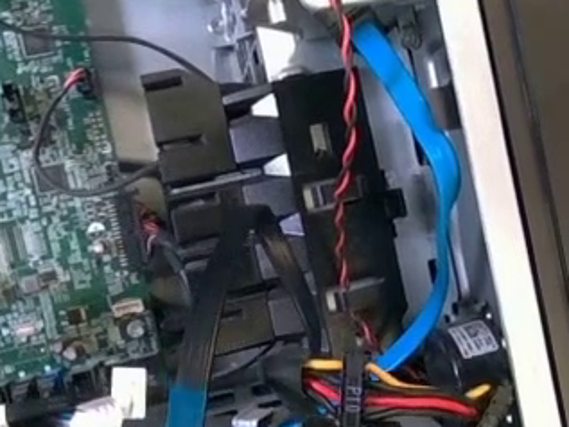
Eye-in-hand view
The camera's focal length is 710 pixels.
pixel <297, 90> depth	9.6 inches
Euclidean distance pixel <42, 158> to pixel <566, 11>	8.8 inches
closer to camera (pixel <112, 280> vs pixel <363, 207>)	Pixel <363, 207>
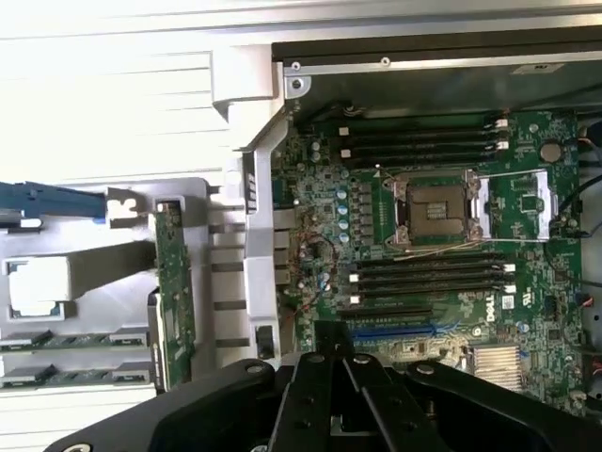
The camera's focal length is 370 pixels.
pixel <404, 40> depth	8.1 inches
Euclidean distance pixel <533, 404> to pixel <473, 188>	12.0 inches
